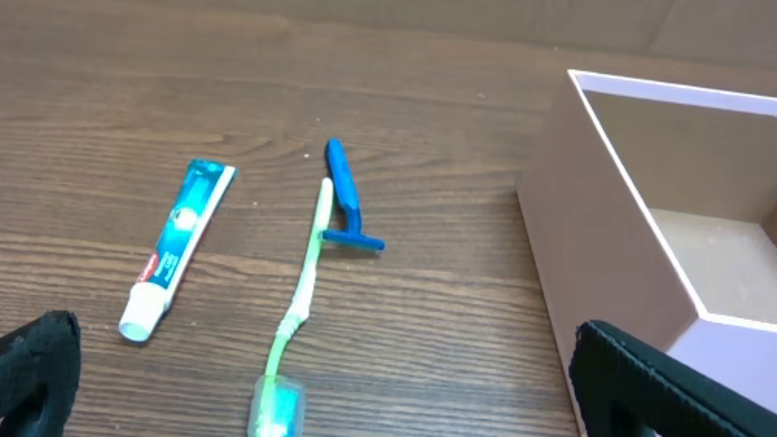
1. If the gripper swept sideways toward the white-and-teal toothpaste tube near x=210, y=175, which of its sides, right or left, would the gripper reach first, as seen from the camera?
Right.
2. Interpolating halfway from the white-and-teal toothpaste tube near x=210, y=175 toward the blue plastic razor near x=351, y=237, is the new point to the left or right of where you started?
Right.
